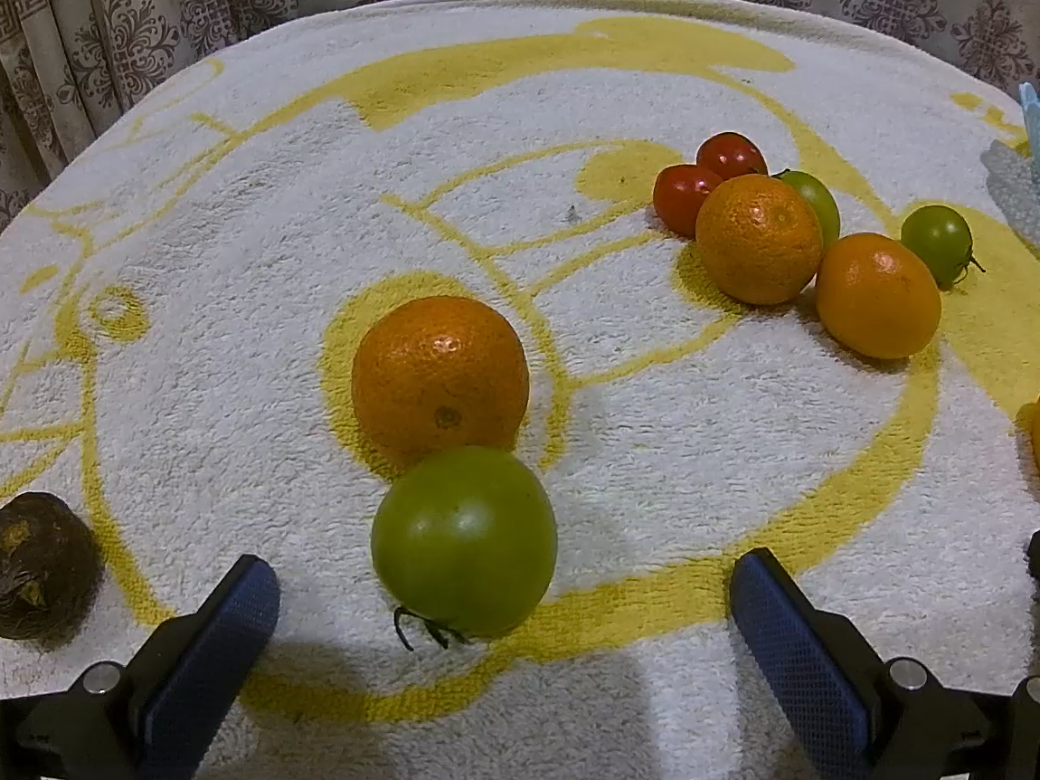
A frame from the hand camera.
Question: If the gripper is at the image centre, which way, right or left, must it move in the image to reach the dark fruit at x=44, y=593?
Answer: left

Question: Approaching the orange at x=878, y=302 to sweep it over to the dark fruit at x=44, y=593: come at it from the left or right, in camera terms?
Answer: right

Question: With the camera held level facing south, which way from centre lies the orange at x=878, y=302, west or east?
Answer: west

